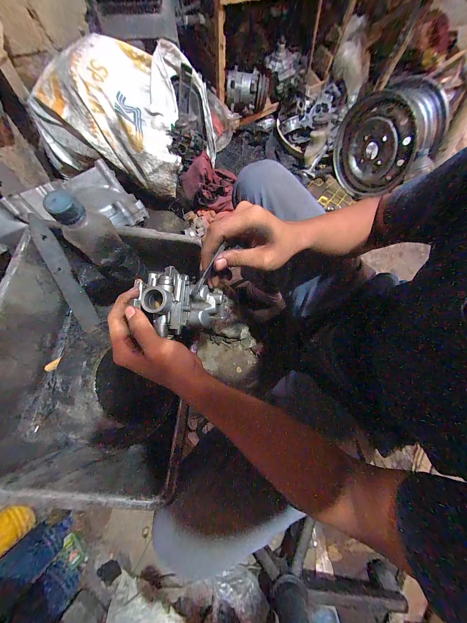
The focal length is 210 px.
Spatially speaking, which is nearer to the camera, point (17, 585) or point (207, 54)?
point (17, 585)

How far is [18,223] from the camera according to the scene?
0.442m

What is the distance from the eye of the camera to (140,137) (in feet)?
2.287

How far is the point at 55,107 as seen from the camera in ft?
2.251

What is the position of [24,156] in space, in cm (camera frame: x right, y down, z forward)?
(-81.3, -60.2, 80.2)

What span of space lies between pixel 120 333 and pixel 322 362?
0.419 meters

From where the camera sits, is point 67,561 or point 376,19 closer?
point 67,561

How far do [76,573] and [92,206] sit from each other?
3.317ft

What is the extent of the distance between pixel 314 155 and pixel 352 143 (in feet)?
0.524

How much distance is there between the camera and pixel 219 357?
777mm

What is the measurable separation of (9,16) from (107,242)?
1.178 metres

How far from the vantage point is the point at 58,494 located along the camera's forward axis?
245 millimetres

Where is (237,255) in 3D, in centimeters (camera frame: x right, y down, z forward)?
(0.5, -6.3, 23.3)

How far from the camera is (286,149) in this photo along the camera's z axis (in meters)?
1.020

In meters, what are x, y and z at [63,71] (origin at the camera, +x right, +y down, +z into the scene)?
(-0.523, -0.734, 0.632)

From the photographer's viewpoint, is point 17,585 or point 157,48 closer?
point 17,585

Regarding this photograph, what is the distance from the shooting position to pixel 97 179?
524mm

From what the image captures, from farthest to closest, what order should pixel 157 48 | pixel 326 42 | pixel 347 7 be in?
pixel 326 42 > pixel 347 7 > pixel 157 48

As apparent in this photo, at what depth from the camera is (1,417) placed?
31.8 cm

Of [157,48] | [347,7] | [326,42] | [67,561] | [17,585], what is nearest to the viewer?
[17,585]

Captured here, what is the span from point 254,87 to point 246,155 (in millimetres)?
255

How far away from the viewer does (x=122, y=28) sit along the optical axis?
75.4 cm

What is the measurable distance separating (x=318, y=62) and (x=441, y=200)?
1.256 metres
